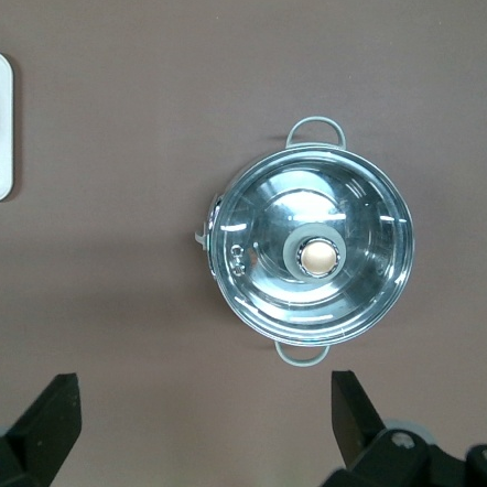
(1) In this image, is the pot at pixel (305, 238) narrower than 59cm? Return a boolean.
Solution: True
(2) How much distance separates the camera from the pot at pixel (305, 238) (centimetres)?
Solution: 46.8cm
